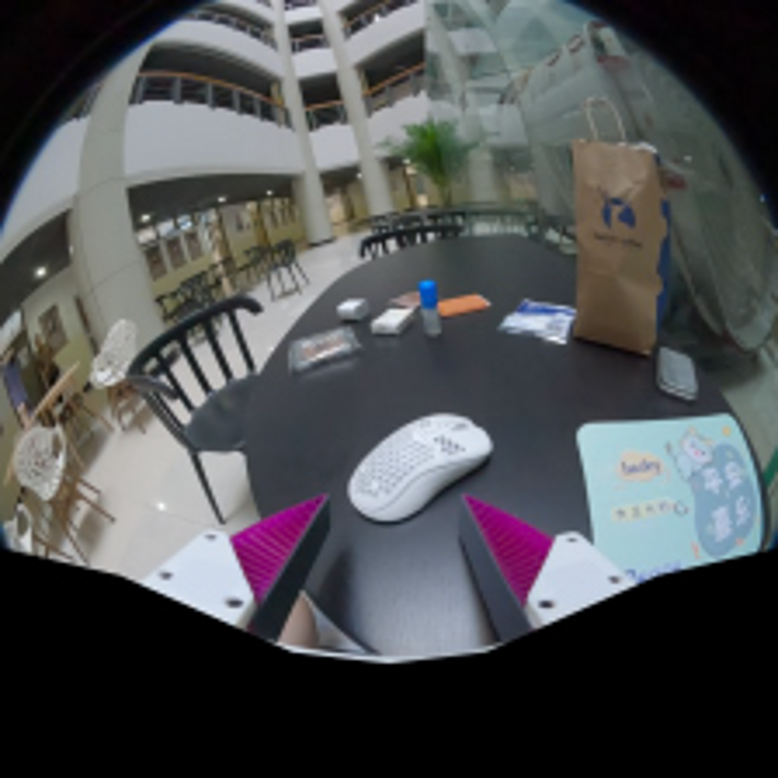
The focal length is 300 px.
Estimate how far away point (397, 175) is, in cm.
573.8
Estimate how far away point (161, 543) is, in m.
1.049
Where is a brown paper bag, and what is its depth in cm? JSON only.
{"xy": [623, 227], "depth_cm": 23.3}
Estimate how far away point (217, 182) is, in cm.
388.9
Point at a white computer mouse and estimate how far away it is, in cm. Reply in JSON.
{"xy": [428, 456], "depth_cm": 21.8}
